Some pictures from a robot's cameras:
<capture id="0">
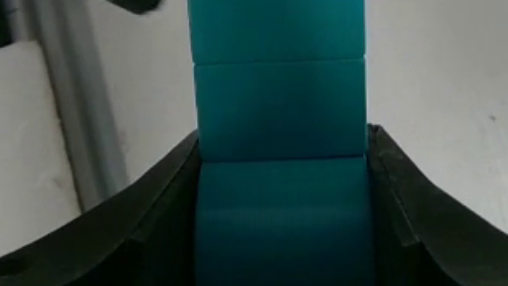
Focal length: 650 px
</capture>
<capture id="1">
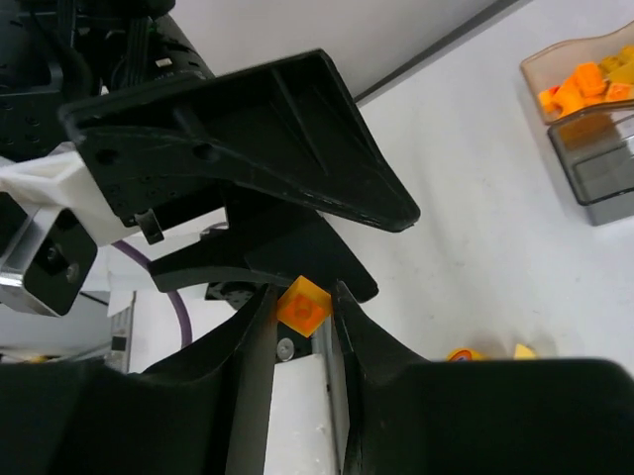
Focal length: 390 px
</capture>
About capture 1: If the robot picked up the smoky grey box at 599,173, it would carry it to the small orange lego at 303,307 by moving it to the left in the frame.
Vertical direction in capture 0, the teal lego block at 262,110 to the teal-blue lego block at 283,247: down.
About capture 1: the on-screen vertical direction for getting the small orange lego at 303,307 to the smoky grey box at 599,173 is up
